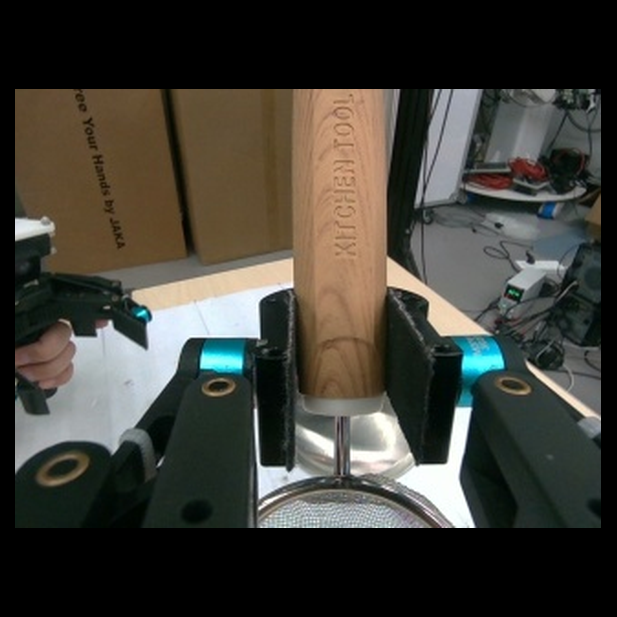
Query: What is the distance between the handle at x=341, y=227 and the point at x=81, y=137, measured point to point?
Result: approx. 180 cm
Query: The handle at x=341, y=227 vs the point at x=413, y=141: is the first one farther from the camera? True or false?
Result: false
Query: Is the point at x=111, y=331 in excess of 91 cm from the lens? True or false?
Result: false
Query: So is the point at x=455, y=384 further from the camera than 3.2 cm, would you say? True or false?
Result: true
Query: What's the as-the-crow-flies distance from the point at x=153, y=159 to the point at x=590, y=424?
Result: approx. 186 cm
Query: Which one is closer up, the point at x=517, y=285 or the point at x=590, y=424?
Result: the point at x=590, y=424
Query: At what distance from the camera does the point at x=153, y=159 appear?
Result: approx. 166 cm
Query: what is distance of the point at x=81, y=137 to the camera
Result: approx. 151 cm
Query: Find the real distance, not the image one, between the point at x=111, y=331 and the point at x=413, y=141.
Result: approx. 103 cm
